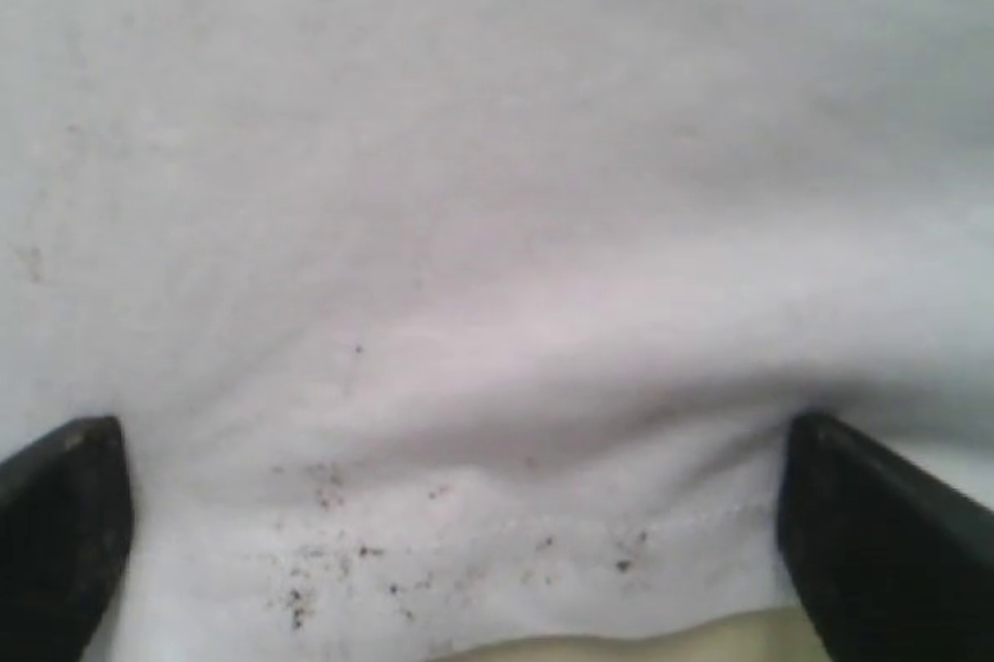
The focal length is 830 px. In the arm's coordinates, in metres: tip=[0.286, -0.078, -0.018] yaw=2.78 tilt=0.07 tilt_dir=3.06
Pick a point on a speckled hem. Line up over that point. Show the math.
Speckled hem: at (455, 549)
Going straight down, the gripper lands at: (463, 478)
Offset right in the image ≈ -0.001 m
Offset up in the image ≈ -0.008 m
Image right, in the arm's axes = (cos(yaw), sin(yaw)) = (cos(2.78), sin(2.78)) = (-0.935, 0.354)
Image up, in the arm's axes = (-sin(yaw), cos(yaw)) = (-0.354, -0.935)
Move = offset right × image right + offset up × image up = -0.001 × (-0.935, 0.354) + (-0.008) × (-0.354, -0.935) = (0.004, 0.007) m
New position = tip + move = (0.286, -0.078) + (0.004, 0.007) = (0.290, -0.071) m
Length of the move = √(0.004² + 0.007²) = 0.008 m
Lined up already (within 0.02 m)? 0.008 < 0.02, so yes
